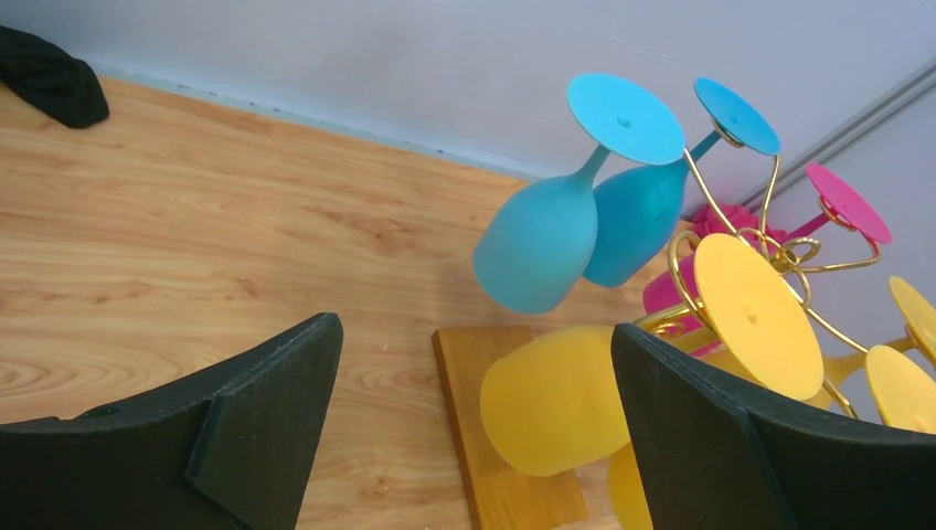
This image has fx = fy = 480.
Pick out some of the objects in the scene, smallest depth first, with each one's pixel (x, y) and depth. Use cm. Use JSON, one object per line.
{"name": "blue wine glass", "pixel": [540, 243], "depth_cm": 32.4}
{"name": "pink wine glass", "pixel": [841, 201], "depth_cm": 33.1}
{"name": "blue wine glass", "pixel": [639, 209], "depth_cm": 37.0}
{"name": "wooden board", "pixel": [499, 496], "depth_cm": 44.1}
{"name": "wooden board", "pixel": [161, 241], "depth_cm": 44.2}
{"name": "black cloth", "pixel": [36, 70], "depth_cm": 45.1}

